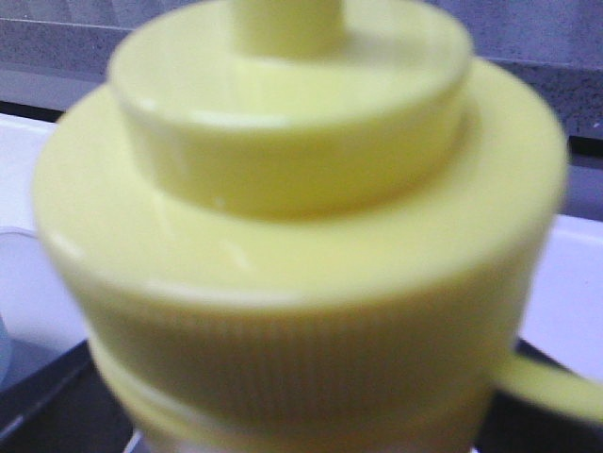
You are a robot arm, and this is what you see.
Can you tell me how I should move the hand, sideways, vertically and forward or back, to get to the bottle located at (x=298, y=203)?
(A) 3 millimetres to the left / 57 millimetres up / 57 millimetres back
(B) 3 millimetres to the left / 57 millimetres down / 57 millimetres back

(A)

